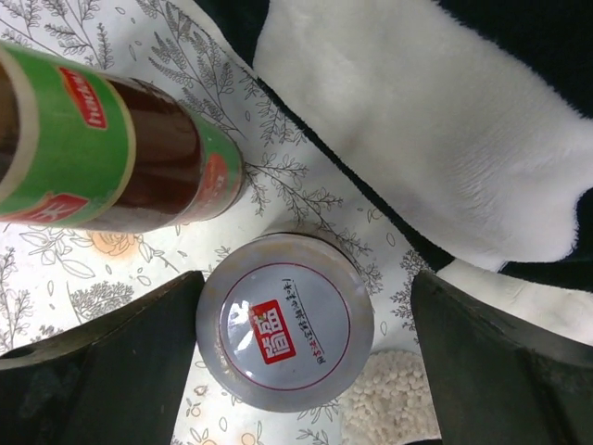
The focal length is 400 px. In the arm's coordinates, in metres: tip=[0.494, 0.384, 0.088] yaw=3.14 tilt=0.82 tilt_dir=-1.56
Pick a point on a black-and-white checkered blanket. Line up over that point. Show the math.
Black-and-white checkered blanket: pixel (468, 139)
Spot straight below the gripper: (306, 276)
Offset right in the image ≈ 0.045 m
Offset up in the image ≈ 0.044 m
Image right, in the arm's axes = (cos(yaw), sin(yaw)) = (cos(3.14), sin(3.14)) = (-1.000, 0.002)
Image up, in the arm's axes = (-sin(yaw), cos(yaw)) = (-0.002, -1.000)
Move = offset right * image right + offset up * image up = 0.045 * (-1.000, 0.002) + 0.044 * (-0.002, -1.000) = (-0.045, -0.044) m
Target = tip + move = (0.494, 0.384) + (-0.045, -0.044) = (0.449, 0.340) m
Distance to move = sqrt((-0.045)^2 + (-0.044)^2) = 0.063 m
Lined up to begin with (within 0.02 m)? 0.063 >= 0.02, so no
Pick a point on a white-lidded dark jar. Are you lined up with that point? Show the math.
White-lidded dark jar: pixel (285, 321)
Spot straight below the gripper: (306, 276)
Offset right in the image ≈ -0.007 m
Offset up in the image ≈ -0.011 m
Image right, in the arm's axes = (cos(yaw), sin(yaw)) = (cos(3.14), sin(3.14)) = (-1.000, 0.002)
Image up, in the arm's axes = (-sin(yaw), cos(yaw)) = (-0.002, -1.000)
Move = offset right * image right + offset up * image up = -0.007 * (-1.000, 0.002) + (-0.011) * (-0.002, -1.000) = (0.007, 0.011) m
Target = tip + move = (0.494, 0.384) + (0.007, 0.011) = (0.501, 0.395) m
Distance to move = sqrt(0.007^2 + 0.011^2) = 0.013 m
Lined up (within 0.02 m)? 0.013 < 0.02, so yes
